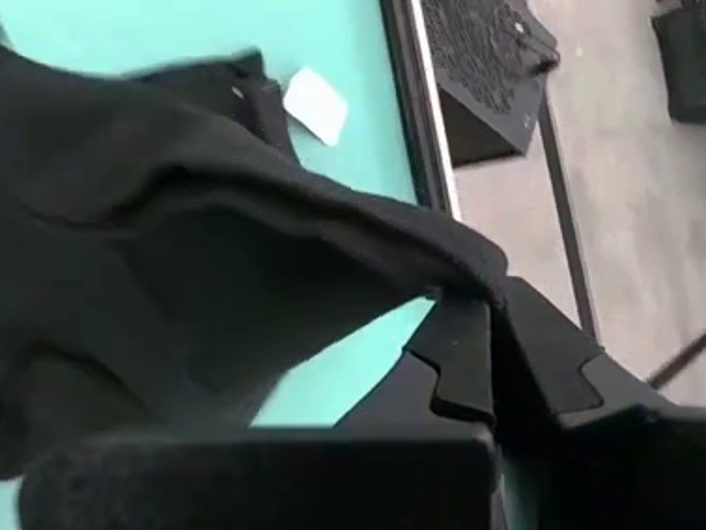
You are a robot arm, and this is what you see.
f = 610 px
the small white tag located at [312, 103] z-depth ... 41.7 cm
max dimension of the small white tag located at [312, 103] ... 4.8 cm
